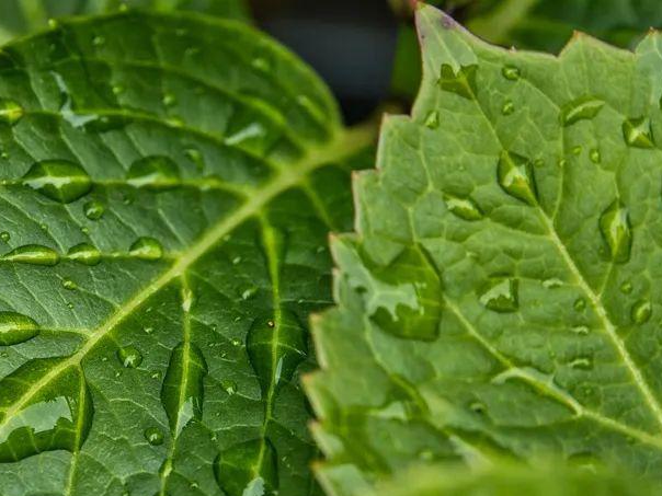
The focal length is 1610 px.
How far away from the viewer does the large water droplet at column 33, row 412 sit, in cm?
Maybe 22.7 centimeters.
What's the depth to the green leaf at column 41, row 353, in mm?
About 231 millimeters.
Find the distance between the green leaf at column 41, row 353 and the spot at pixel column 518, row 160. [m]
Around 0.072 meters.
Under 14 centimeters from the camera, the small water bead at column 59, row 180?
No.
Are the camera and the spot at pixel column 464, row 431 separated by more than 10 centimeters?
Yes.
